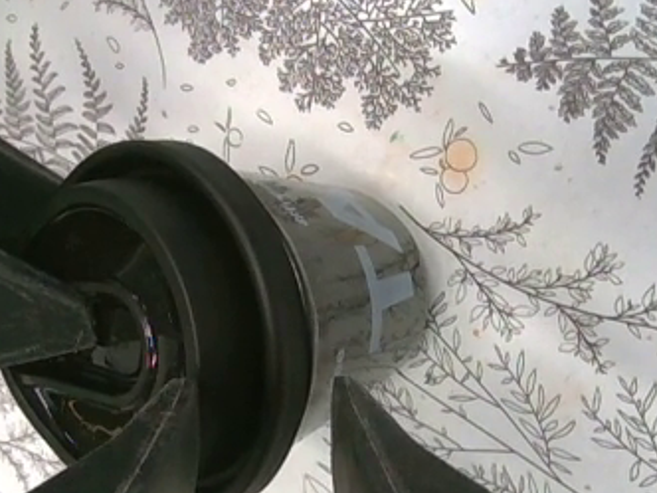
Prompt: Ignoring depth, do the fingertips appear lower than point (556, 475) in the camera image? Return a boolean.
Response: False.

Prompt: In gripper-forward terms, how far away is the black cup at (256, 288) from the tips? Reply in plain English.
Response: Along the tool axis, the black cup at (256, 288) sits beyond the tool tip by 2.0 centimetres.

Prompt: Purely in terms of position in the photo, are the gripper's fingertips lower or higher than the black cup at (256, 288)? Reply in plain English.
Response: The gripper's fingertips are lower in the photo.

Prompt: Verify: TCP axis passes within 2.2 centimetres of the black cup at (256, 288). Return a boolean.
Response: true

